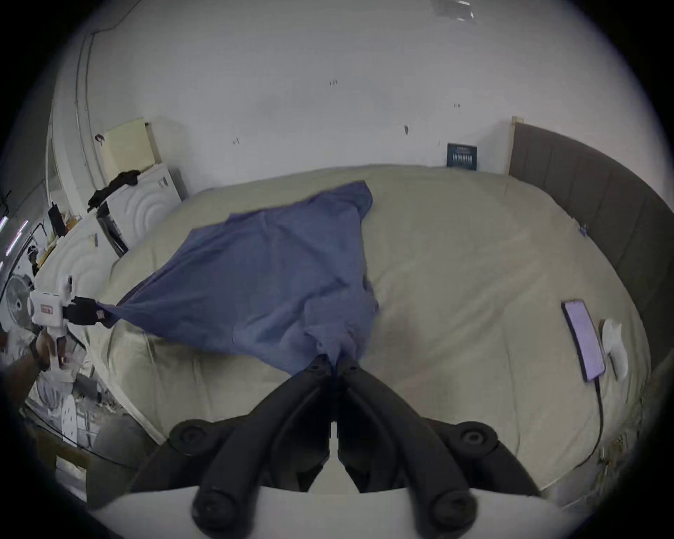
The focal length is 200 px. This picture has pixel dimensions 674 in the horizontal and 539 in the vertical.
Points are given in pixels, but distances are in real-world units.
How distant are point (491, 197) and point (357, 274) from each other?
558 millimetres

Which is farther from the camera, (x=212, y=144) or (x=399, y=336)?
(x=212, y=144)

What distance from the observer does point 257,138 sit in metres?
0.933

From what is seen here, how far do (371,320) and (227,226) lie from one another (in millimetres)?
490

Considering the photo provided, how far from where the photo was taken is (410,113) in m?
0.736

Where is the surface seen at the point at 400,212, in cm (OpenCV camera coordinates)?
(15.9, -14.7, 47.5)

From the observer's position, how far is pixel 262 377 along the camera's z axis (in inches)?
8.63

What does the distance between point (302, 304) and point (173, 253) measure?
0.525m

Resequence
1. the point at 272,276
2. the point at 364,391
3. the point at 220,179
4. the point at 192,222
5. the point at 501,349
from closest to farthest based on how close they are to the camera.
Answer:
1. the point at 364,391
2. the point at 501,349
3. the point at 272,276
4. the point at 192,222
5. the point at 220,179

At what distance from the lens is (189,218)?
2.406 ft

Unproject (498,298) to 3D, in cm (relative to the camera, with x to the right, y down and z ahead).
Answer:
(25.8, 4.5, 24.9)

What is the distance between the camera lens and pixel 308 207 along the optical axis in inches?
20.17

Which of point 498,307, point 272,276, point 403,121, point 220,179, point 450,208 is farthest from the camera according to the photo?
point 220,179

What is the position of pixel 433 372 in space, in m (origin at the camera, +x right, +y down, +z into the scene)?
(0.114, 0.122, 0.199)

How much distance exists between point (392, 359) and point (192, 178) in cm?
169.8

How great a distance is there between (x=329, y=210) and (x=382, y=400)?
1.501ft

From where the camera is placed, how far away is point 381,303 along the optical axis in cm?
28.4

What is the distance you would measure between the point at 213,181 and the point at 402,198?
4.270 feet

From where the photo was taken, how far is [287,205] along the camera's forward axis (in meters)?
0.567

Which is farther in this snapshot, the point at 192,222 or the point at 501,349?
the point at 192,222

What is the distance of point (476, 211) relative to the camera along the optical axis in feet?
1.441

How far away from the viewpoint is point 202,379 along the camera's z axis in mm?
217
